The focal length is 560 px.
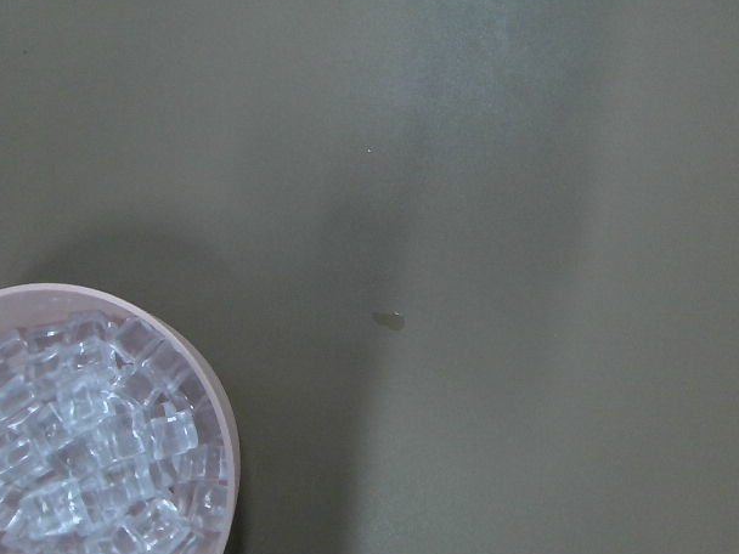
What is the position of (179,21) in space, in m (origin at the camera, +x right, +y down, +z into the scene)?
(-0.136, -0.183, 0.401)

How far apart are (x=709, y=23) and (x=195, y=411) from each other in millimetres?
425

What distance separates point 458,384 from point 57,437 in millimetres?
245

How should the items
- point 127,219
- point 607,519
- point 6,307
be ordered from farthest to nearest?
point 127,219
point 607,519
point 6,307

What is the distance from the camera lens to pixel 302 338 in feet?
1.25

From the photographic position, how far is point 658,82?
38.4cm

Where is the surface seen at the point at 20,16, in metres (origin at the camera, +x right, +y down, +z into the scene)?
(-0.254, -0.190, 0.407)

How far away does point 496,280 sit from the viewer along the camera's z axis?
0.38 meters

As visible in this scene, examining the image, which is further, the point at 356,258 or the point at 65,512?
the point at 356,258

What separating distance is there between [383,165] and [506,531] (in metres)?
0.26

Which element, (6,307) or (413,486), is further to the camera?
(413,486)

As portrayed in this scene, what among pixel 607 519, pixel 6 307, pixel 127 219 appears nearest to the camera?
pixel 6 307

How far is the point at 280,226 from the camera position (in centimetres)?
38.6

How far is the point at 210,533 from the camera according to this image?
1.046 feet

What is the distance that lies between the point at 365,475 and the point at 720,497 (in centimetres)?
23.1

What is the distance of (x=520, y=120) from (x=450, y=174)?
0.200 ft

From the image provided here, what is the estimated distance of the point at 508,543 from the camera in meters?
0.36

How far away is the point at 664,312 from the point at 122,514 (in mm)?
358

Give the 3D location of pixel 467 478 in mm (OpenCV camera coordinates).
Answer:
(64, 133, 369)

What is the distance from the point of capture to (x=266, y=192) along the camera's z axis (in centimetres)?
38.9

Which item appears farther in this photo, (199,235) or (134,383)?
(199,235)

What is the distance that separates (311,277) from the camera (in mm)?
383

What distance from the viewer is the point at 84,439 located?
32.0 cm
